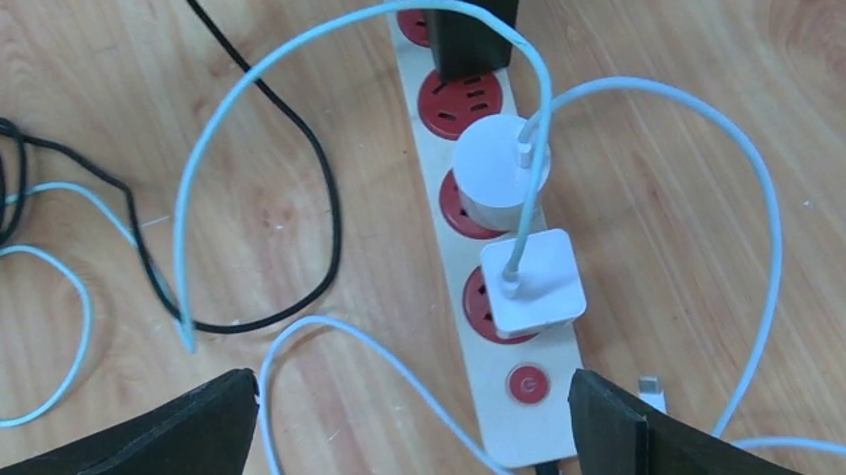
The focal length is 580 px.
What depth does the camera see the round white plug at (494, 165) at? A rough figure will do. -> 202 millimetres
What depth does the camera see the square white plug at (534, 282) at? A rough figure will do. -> 198 millimetres
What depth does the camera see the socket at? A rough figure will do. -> 226 millimetres
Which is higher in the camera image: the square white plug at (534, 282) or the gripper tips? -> the square white plug at (534, 282)
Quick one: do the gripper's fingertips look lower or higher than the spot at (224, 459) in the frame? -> higher
